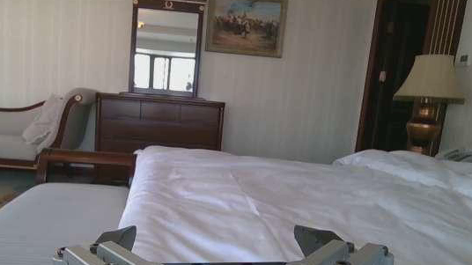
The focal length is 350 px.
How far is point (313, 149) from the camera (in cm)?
377.8
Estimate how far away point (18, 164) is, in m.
2.833
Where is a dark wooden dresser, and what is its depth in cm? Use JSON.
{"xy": [134, 121], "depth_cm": 311.0}
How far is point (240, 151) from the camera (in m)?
3.720
